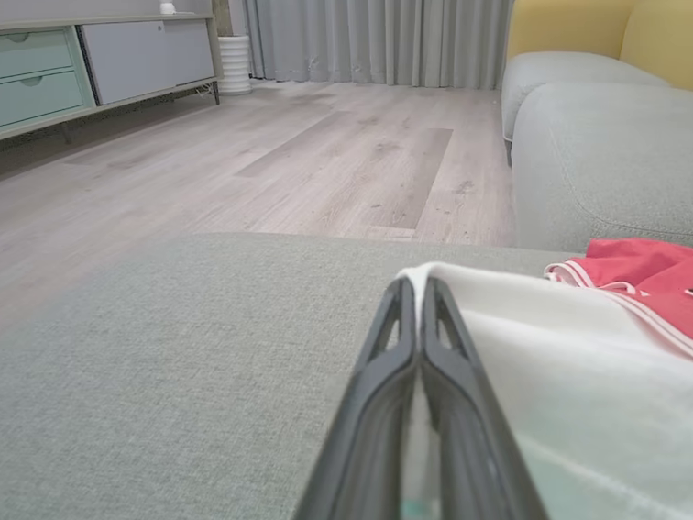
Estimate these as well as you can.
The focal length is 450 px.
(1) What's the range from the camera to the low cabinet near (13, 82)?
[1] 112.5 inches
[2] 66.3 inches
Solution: [2]
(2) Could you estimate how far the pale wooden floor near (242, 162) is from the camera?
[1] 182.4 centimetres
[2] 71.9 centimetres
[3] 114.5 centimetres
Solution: [1]
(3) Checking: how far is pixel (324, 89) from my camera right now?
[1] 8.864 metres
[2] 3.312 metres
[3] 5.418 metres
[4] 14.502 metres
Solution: [2]
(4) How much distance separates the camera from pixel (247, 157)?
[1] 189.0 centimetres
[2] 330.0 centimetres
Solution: [1]
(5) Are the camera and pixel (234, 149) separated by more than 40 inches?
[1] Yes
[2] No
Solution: [1]
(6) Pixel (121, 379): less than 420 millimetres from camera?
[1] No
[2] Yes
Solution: [2]
